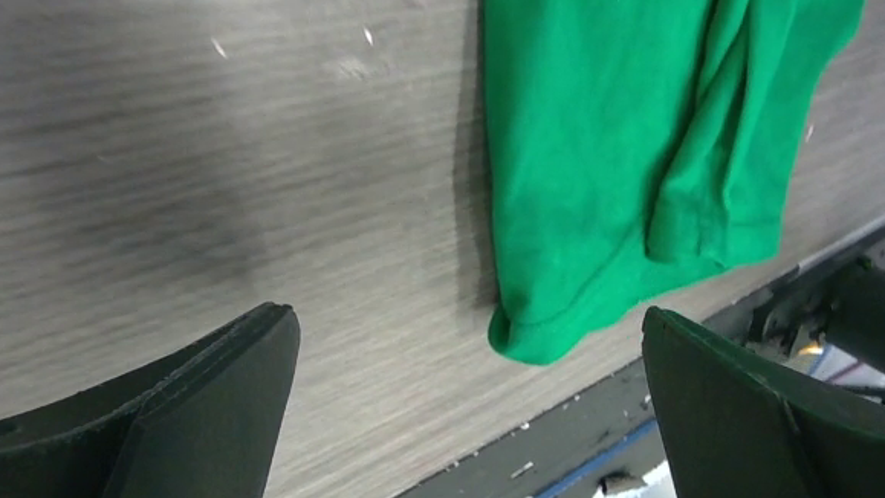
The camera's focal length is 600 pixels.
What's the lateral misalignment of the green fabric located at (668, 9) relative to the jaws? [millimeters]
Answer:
62 right
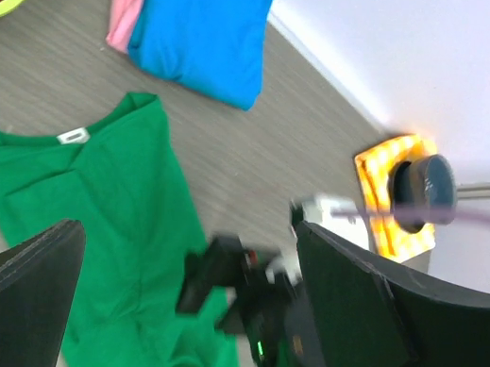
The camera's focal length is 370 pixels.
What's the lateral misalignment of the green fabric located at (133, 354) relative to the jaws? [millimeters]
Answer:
69 left
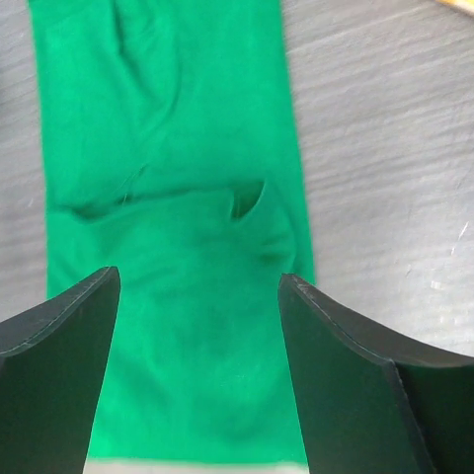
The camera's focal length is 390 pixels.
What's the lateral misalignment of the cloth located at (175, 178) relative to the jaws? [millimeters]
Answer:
19 left
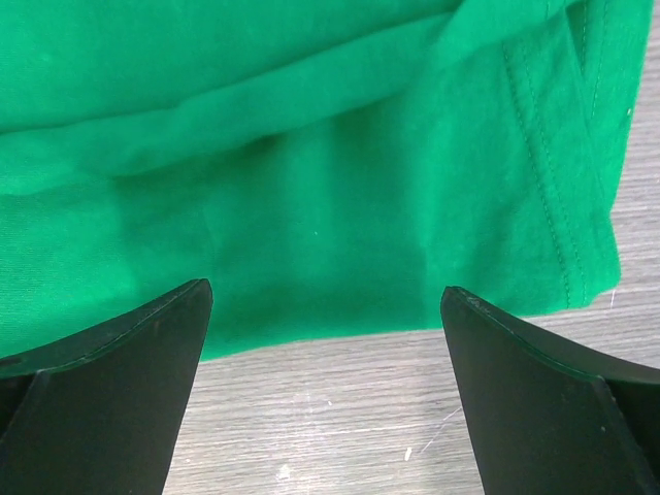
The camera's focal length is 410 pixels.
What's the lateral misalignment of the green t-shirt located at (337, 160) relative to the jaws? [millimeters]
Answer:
5 right
